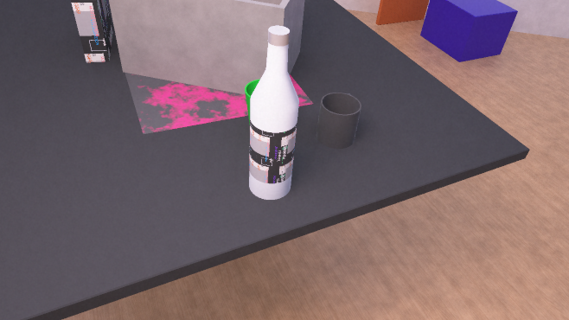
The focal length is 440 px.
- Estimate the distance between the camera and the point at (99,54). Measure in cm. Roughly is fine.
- approximately 108 cm
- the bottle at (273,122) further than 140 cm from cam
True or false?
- false
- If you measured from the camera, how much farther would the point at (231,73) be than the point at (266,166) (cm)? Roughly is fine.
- approximately 27 cm
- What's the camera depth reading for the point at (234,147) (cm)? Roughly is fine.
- approximately 88 cm
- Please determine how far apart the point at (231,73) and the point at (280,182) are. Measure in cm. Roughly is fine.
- approximately 36 cm
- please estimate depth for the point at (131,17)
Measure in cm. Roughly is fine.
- approximately 97 cm
